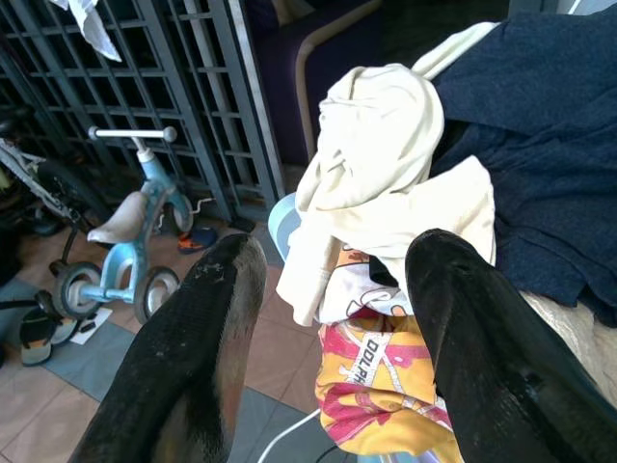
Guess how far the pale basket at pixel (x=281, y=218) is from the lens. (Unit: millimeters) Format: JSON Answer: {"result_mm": 422}
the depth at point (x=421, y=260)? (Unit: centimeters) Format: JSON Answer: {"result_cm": 9.5}
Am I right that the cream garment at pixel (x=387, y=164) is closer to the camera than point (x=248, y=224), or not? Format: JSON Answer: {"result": true}
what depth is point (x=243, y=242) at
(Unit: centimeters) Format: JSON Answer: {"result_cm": 9.2}
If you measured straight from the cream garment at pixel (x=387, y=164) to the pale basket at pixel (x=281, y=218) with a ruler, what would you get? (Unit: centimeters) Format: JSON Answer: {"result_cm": 17.8}
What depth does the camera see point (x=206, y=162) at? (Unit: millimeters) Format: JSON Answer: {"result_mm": 1289}
